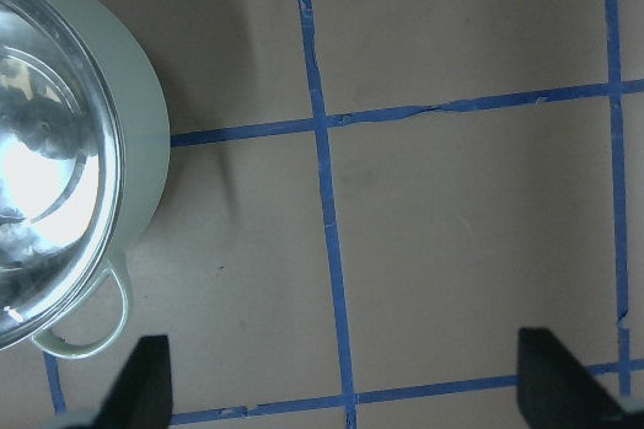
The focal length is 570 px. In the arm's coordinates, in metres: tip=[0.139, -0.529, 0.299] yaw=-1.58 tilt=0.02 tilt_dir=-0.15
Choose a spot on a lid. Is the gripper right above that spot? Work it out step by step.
Lid: at (9, 210)
Going straight down, the gripper lands at: (312, 183)
Gap right in the image ≈ -0.220 m
Gap up in the image ≈ -0.010 m
Image right, in the arm's axes = (cos(yaw), sin(yaw)) = (cos(-1.58), sin(-1.58)) = (-0.009, -1.000)
Image up, in the arm's axes = (-sin(yaw), cos(yaw)) = (1.000, -0.009)
Move = gap right × image right + gap up × image up = -0.220 × (-0.009, -1.000) + (-0.010) × (1.000, -0.009) = (-0.008, 0.220) m
Target = tip + move = (0.139, -0.529) + (-0.008, 0.220) = (0.131, -0.309) m
Distance to move = √((-0.008)² + 0.220²) = 0.220 m
Lined up (within 0.02 m)? 0.220 ≥ 0.02, so no
